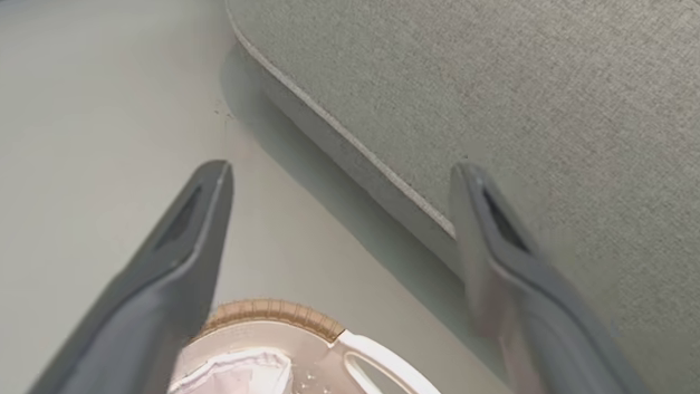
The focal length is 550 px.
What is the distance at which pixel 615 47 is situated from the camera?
298 mm

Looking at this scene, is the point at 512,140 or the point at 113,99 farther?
the point at 113,99

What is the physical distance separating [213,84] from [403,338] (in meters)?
0.322

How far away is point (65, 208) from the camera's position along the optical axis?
444 millimetres

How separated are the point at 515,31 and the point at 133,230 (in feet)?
1.086

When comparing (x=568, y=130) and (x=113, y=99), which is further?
(x=113, y=99)

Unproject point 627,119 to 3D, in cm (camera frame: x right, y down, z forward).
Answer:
(15.2, -4.2, 30.3)

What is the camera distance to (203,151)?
51.7 cm

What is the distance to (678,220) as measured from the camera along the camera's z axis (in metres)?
0.303

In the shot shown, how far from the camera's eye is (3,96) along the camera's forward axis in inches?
18.80

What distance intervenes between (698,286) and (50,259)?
434mm

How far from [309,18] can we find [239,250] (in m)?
0.202

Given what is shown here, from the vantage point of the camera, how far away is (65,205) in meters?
0.445

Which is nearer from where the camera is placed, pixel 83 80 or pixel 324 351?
pixel 324 351

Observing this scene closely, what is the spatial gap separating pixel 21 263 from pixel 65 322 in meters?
0.059

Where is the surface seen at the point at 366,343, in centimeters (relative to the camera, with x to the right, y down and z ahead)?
(0.9, 7.6, 29.3)

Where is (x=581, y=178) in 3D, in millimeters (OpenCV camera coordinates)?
(136, -11, 327)

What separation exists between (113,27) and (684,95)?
536mm

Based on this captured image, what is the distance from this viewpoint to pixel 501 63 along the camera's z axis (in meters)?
0.329

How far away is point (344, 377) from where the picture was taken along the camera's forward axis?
1.025ft

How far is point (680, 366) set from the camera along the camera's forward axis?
333 millimetres
